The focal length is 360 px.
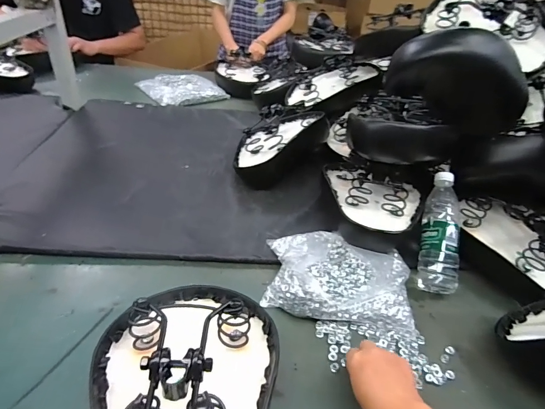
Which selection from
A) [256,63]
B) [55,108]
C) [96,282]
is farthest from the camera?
[256,63]

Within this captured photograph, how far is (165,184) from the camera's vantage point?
2.620ft

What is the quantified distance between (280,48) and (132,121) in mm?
830

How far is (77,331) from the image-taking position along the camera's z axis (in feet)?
1.719

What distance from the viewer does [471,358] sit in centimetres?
53.6

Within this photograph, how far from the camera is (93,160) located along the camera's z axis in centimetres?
85.2

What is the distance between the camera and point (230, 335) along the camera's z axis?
0.473 metres

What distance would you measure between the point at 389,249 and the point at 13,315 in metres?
0.616

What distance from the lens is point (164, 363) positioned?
36.2 centimetres

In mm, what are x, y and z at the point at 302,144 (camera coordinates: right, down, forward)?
(71, -141, 831)

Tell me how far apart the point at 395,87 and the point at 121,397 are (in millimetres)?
680

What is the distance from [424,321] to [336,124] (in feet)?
1.738

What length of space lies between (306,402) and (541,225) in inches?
19.02

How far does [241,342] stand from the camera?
0.472 metres

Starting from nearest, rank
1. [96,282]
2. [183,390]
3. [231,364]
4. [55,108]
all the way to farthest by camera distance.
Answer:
[183,390] < [231,364] < [96,282] < [55,108]

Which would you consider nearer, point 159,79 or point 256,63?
point 159,79

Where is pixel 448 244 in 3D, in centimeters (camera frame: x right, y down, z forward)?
(30.9, 7.1, 62.7)

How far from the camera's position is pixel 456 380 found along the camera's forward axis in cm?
51.3

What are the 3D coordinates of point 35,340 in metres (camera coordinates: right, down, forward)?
(-0.337, 0.194, 0.508)

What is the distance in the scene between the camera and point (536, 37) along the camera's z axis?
0.740 metres

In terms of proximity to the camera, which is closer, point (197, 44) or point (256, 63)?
point (256, 63)

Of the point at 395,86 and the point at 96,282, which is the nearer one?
the point at 96,282

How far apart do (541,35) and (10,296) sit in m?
1.100
